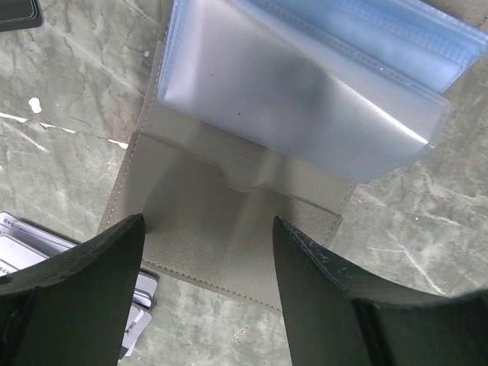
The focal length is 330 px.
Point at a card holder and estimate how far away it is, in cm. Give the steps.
Location: (263, 76)
Edges: (167, 34), (435, 142)
Size in pixels = √((435 - 167)² + (142 - 34)²) = 289 px
Actual size ≈ 9.8 cm
Depth = focal length × actual size / size in pixels = 330 × 9.8 / 289 = 11.2 cm
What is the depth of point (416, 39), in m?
0.102
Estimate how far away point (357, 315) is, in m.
0.058
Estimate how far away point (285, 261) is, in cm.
11.9
